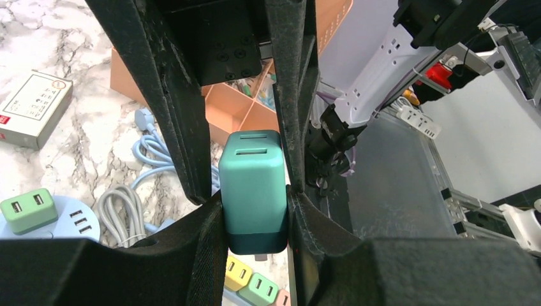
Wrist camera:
**I'd like the distance from the camera to pixel x=148, y=118. Answer in cm. Just the number.**
46

**Can you tell how far pixel x=143, y=183 is from the camera in cm? Just the number.**
43

**Please tell me the depth of pixel x=395, y=192 as seen from the camera. Answer in cm. Just the number.**
73

**Please compute the straight-line distance between pixel x=148, y=118 and pixel x=143, y=183. Answer in cm. Just the number.**
11

**depth of pixel x=261, y=30
Answer in cm. Just the number.**
14

